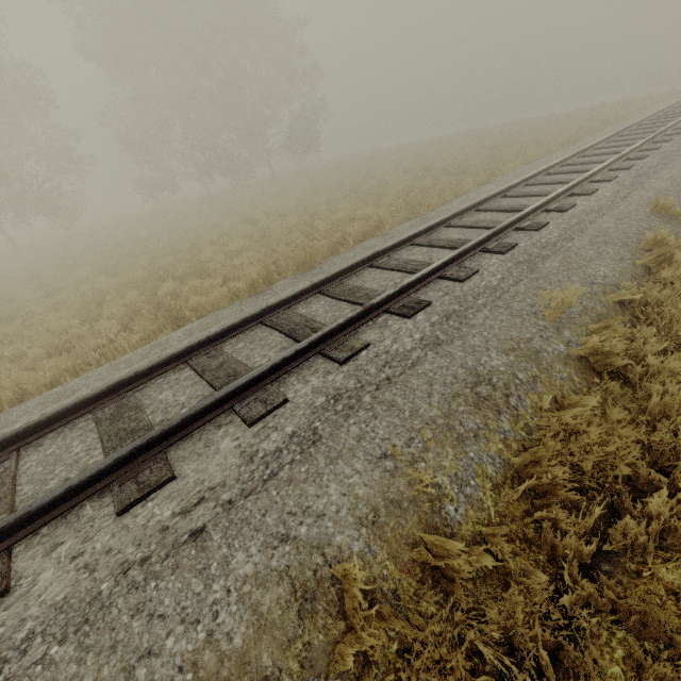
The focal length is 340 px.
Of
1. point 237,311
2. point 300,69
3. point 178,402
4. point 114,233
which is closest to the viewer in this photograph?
point 178,402

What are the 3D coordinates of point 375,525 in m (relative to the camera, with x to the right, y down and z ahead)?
(0.26, 1.37, 2.52)

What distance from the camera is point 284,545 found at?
2463 mm

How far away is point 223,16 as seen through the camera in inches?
974

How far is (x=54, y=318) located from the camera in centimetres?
771

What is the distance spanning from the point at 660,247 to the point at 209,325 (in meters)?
7.47

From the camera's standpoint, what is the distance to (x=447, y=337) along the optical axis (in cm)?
423

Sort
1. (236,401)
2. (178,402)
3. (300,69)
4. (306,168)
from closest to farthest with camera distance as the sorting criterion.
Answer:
(236,401) < (178,402) < (300,69) < (306,168)

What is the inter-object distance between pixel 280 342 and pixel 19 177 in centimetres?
2757

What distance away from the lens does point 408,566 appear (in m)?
2.39

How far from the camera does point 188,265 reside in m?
10.1

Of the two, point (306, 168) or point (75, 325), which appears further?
point (306, 168)

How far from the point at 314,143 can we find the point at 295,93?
4676 millimetres

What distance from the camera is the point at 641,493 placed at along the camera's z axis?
275 cm

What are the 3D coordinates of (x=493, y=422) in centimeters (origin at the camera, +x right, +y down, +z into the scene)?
(141, 76, 315)

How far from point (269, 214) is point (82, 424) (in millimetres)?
13980

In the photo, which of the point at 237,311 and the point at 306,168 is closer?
the point at 237,311

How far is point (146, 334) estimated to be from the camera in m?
6.74

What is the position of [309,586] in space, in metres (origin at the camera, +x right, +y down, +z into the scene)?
(-0.21, 1.63, 2.26)

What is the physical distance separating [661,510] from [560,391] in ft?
4.35

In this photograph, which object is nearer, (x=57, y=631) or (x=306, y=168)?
(x=57, y=631)
